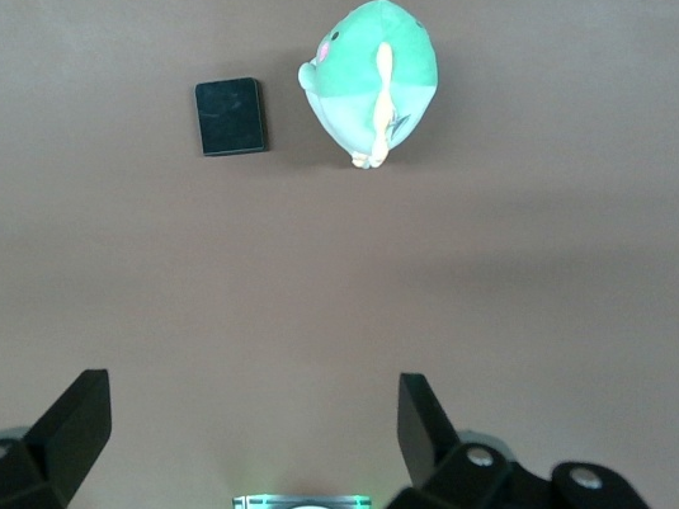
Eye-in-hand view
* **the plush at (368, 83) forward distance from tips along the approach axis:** 23.9cm
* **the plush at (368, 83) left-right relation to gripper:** right
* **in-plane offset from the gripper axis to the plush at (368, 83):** 7.4cm right; 13.0cm up
